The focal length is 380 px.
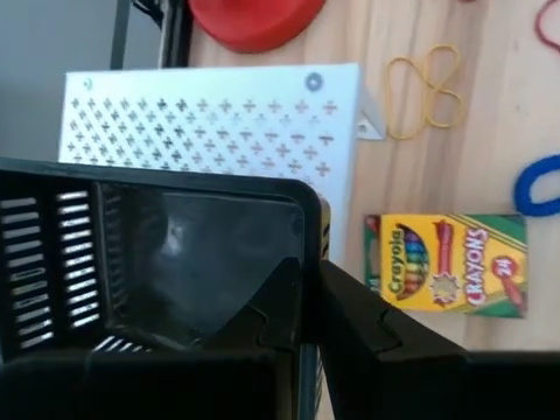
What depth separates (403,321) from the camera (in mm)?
68

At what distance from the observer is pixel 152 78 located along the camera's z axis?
24.4 cm

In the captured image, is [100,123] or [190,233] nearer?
[190,233]

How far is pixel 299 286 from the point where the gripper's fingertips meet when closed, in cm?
2.4

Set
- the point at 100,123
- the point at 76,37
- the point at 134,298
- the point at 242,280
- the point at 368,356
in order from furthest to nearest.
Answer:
the point at 76,37 > the point at 100,123 > the point at 134,298 > the point at 242,280 > the point at 368,356

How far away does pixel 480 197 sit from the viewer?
0.958 ft

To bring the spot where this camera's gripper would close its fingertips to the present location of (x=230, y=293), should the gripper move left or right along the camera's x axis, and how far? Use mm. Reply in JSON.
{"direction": "left", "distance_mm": 30}

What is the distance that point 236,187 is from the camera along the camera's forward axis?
0.110 metres

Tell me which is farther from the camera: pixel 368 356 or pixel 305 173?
pixel 305 173

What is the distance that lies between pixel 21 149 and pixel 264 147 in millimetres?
2051

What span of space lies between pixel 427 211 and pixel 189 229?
211 mm

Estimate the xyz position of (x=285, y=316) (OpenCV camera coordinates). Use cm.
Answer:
(0.1, 2.0, 7.0)

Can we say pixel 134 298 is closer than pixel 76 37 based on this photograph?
Yes

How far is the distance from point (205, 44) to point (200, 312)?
31.1cm

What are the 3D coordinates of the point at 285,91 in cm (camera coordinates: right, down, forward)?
(0.3, -6.5, 20.8)

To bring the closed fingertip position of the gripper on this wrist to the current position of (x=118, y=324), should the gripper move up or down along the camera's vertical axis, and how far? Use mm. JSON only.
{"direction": "down", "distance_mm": 41}

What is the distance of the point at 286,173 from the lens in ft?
0.679

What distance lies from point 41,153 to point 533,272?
2000 millimetres

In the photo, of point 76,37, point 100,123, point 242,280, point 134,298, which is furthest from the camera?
point 76,37

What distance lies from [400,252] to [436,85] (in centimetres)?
13.7

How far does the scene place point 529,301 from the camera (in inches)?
10.96

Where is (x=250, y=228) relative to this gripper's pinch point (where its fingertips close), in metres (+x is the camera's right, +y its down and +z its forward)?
(-0.021, -0.013, 0.047)

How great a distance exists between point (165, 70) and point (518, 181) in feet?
0.853

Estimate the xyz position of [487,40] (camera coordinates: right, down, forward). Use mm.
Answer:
(159, -130, 291)

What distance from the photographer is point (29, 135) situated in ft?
5.879

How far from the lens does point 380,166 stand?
32.1cm

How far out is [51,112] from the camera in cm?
173.3
